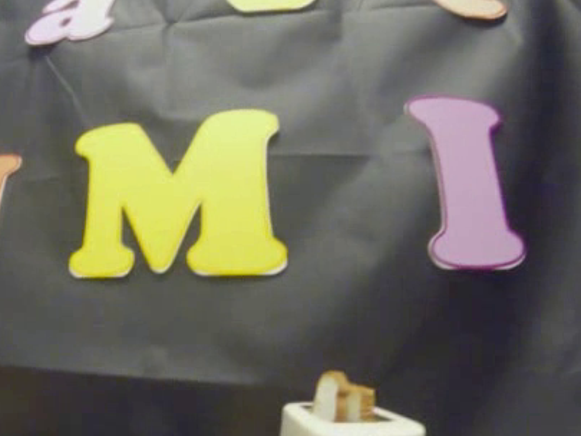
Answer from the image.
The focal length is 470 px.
From this vantage point, how far off is pixel x=99, y=5? Answer in centimeters. Answer in a sentence.
Looking through the camera, pixel x=99, y=5 is about 106.5 cm away.
What's the z-distance of pixel x=395, y=38 from the camera? Answer in centimeters. Answer in a sentence.
From where the picture was taken, pixel x=395, y=38 is about 89.0 cm away.
How far off is pixel x=3, y=350 from whoever took this picture? Answer in centimeters. Answer in a sentence.
The scene depth at pixel x=3, y=350 is 70.3 cm.
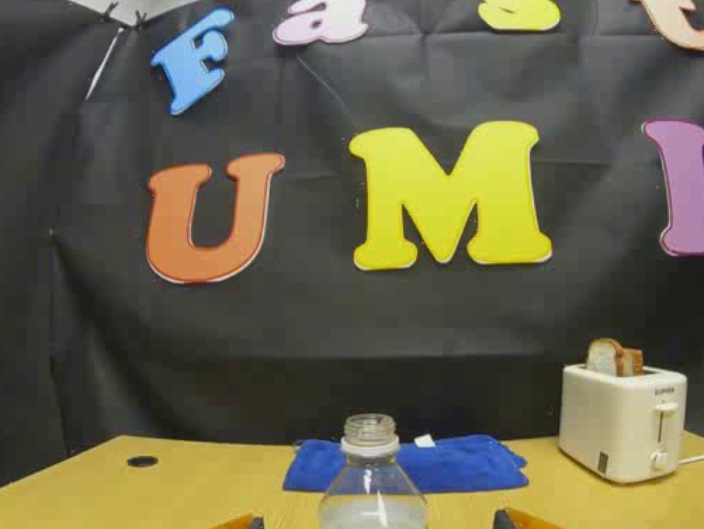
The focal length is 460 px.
From this vantage point, how far off is pixel x=288, y=124? Answer in centimeters. Answer in a sentence.
Looking through the camera, pixel x=288, y=124 is about 85.8 cm away.
What's the z-distance of the toaster at x=623, y=424 from the camera? Answer in centimeters. Answer in a sentence.
From where the picture was taken, the toaster at x=623, y=424 is about 43.3 cm away.
How far off is the desk at x=66, y=525 from whoever took this picture? Answer in centimeters. Answer in a sentence.
The scene depth at the desk at x=66, y=525 is 34.3 cm.
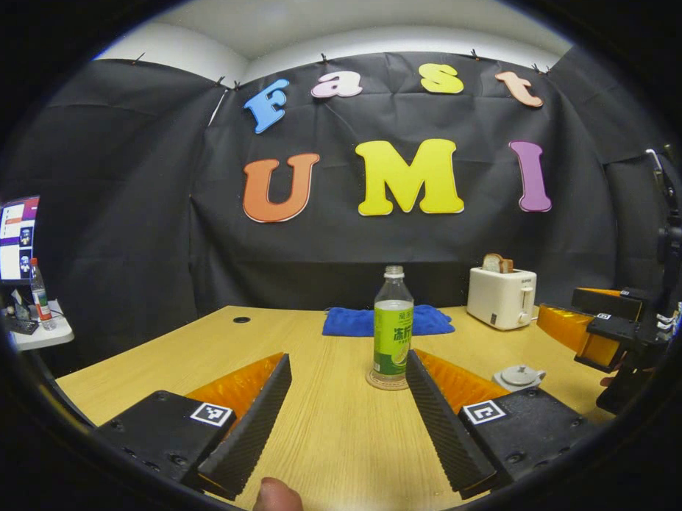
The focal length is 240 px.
From this vantage point, how far off is the white toaster at x=501, y=298? Answer in centimeters. Answer in a sentence.
Looking through the camera, the white toaster at x=501, y=298 is about 44.4 cm away.
What's the z-distance of the blue towel at x=357, y=322 from the camera? Answer in centimeters. Answer in a sentence.
From where the picture was taken, the blue towel at x=357, y=322 is about 58.8 cm away.
How far off is the bottle at x=393, y=337 from whoever took this picture? Answer in centimeters. Answer in a sentence.
The scene depth at the bottle at x=393, y=337 is 30.2 cm.
